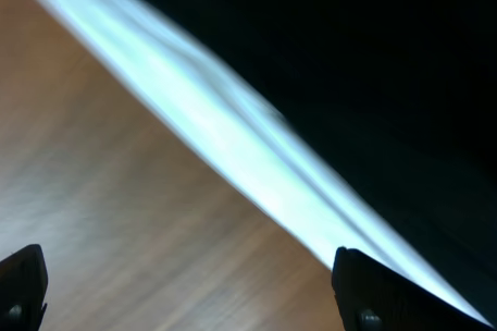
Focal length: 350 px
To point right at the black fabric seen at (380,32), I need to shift 7.9 cm right and 4.8 cm up.
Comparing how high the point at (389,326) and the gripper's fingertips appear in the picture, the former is lower.
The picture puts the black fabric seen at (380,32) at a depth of 15.2 cm.
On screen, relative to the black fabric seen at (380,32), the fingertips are lower.
